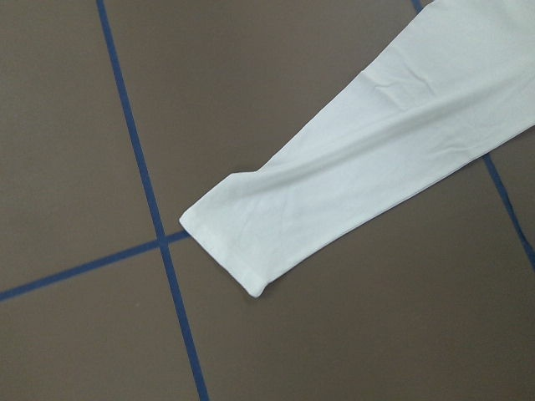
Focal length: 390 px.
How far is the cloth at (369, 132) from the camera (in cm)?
49.0
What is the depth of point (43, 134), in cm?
49.5
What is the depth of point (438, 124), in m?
0.480
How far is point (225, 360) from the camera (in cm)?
43.8
